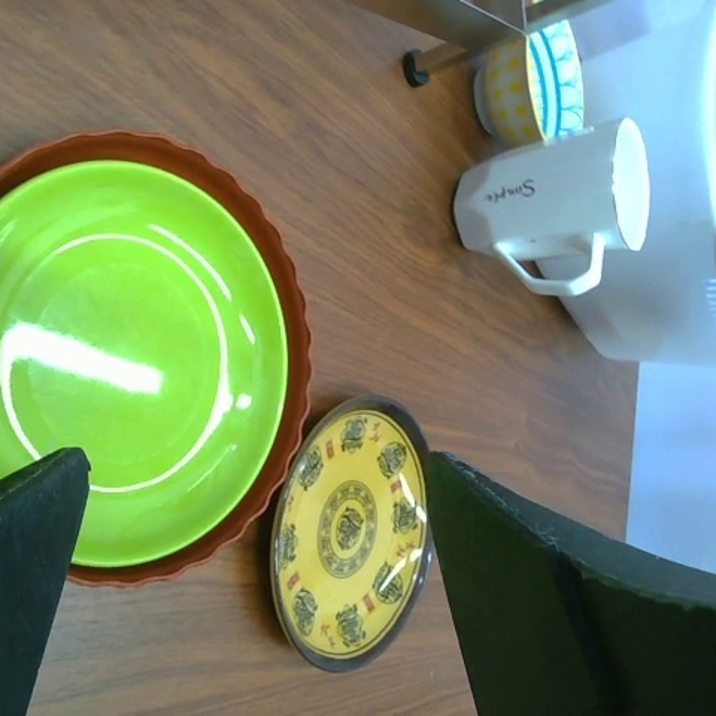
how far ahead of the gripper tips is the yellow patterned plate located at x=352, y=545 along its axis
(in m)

The forward distance from the fingertips along the gripper's axis to the yellow patterned plate located at x=352, y=545 is 0.065 m.

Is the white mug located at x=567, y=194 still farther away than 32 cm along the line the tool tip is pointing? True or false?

False.

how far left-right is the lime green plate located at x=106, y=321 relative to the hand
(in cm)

The TCP must translate sideways to align with the lime green plate located at x=106, y=321, by 6.1 cm left.

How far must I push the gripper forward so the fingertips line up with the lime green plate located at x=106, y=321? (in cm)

Counting only the direction the gripper points, the lime green plate located at x=106, y=321 is ahead of the jaw tips by 8.1 cm.

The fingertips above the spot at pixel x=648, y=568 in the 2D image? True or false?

True.

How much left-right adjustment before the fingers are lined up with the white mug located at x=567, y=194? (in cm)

Taken left-right from the claw, the white mug located at x=567, y=194 is located 18.4 cm right.

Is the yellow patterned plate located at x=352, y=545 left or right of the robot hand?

The lateral correction needed for the yellow patterned plate located at x=352, y=545 is to the right.

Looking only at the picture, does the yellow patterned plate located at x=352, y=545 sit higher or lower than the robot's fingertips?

In the picture, the yellow patterned plate located at x=352, y=545 appears lower than the robot's fingertips.

